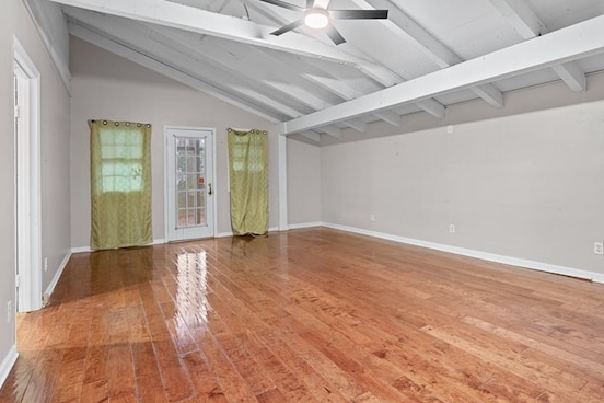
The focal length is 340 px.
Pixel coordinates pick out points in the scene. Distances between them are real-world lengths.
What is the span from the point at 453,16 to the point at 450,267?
2.93 m

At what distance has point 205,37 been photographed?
4.76 metres

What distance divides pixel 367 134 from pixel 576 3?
4.07 meters

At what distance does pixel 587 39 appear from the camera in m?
2.80

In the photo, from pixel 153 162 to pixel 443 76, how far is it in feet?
16.4

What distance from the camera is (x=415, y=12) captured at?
3.35 metres

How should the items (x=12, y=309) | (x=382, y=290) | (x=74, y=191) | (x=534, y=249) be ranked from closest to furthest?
(x=12, y=309) < (x=382, y=290) < (x=534, y=249) < (x=74, y=191)

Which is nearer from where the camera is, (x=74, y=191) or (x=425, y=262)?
(x=425, y=262)

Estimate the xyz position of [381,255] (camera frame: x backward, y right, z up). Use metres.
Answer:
(-5.09, 1.20, -0.81)

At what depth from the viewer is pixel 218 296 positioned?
3.43m

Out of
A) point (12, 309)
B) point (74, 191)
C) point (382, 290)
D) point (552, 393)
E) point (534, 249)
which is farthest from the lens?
point (74, 191)

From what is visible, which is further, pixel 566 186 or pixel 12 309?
pixel 566 186

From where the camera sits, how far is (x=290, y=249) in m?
5.67

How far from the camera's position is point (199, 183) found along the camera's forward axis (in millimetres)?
6644

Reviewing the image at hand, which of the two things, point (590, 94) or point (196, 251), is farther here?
point (196, 251)

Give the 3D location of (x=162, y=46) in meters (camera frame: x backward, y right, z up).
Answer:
(-5.45, -2.30, 2.56)

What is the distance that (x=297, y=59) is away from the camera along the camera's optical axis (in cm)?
483

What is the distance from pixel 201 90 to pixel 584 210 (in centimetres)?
629

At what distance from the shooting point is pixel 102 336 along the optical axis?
2581 millimetres

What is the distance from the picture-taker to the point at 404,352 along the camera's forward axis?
2.30 metres

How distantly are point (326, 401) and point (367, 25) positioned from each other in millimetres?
3634

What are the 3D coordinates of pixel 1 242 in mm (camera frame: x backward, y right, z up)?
(-2080, -1852, -251)

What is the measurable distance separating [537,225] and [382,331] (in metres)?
2.90
